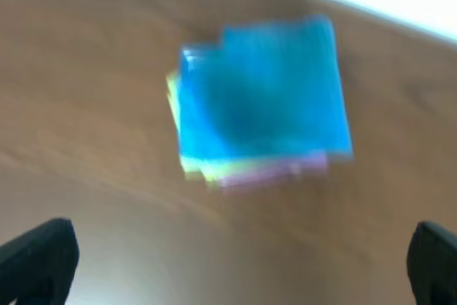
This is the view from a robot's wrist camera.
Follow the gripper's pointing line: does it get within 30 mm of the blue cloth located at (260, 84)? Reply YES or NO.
NO
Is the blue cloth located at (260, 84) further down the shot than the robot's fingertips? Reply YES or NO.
NO
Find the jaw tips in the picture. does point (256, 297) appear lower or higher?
lower
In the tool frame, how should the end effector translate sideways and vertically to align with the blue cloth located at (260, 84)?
20 mm right and 60 mm down
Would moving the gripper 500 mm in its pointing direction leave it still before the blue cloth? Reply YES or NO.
NO
